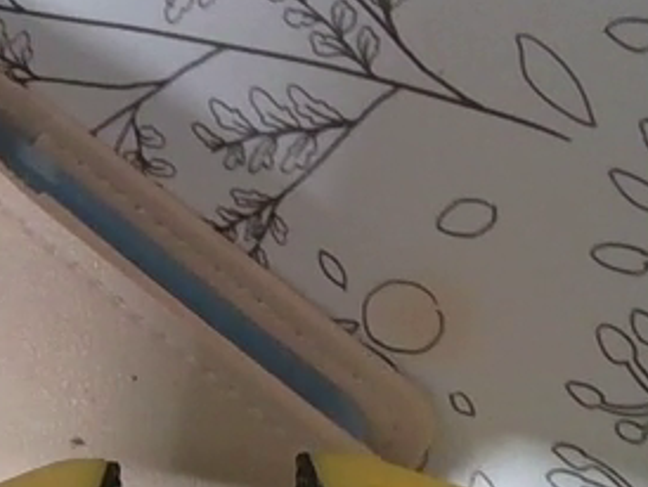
- the surface at (268,57) to the surface at (280,325) straight line: 32 millimeters
- the surface at (289,282) z distance from camera: 111 millimeters
- depth at the surface at (637,79): 96 millimeters
